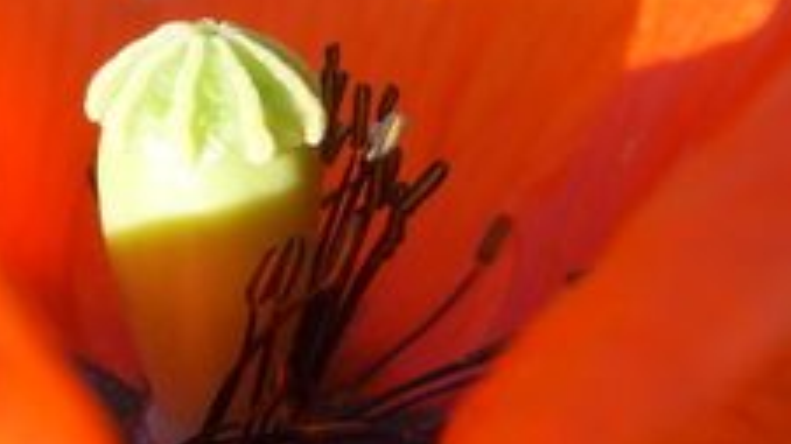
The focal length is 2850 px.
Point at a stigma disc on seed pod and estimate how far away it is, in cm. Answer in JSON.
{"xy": [201, 194], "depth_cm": 10.1}
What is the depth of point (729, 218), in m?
0.07
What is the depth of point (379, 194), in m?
0.10
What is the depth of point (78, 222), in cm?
11.3
